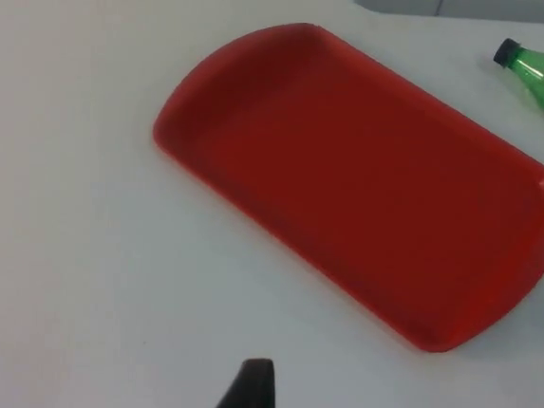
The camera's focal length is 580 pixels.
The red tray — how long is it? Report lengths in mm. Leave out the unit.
379
